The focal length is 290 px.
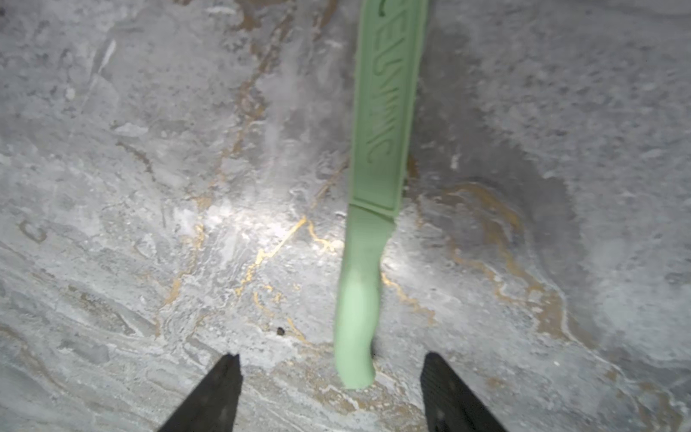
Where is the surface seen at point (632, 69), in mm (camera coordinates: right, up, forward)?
(85, 41, 88)

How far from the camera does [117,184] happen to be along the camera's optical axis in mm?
122

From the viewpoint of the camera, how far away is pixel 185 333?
15.5 cm

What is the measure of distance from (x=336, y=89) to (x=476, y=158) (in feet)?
0.176

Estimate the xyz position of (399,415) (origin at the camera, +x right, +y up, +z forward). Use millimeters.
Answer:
(29, -102, 162)

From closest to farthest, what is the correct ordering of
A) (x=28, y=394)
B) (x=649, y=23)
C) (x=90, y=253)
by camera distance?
(x=649, y=23) → (x=90, y=253) → (x=28, y=394)

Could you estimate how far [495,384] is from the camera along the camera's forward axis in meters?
0.145

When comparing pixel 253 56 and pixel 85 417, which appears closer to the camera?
pixel 253 56

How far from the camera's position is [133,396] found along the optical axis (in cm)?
18.4

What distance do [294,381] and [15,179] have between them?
0.164 meters

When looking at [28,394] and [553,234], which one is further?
[28,394]

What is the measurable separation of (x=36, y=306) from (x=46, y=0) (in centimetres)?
15.5

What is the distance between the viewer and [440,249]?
0.118m

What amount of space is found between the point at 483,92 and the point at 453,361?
11.3 centimetres

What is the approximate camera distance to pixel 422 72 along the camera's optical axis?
0.093 meters

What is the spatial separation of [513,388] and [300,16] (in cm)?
17.6

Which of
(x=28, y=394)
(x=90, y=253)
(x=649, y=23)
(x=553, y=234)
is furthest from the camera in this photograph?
(x=28, y=394)

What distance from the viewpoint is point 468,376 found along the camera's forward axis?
0.476 feet

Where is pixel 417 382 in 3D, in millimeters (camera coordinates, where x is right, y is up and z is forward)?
(36, -79, 151)

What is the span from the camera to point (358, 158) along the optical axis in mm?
101

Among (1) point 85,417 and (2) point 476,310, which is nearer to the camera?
(2) point 476,310

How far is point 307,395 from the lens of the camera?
6.47 inches

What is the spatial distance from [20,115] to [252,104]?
0.103m
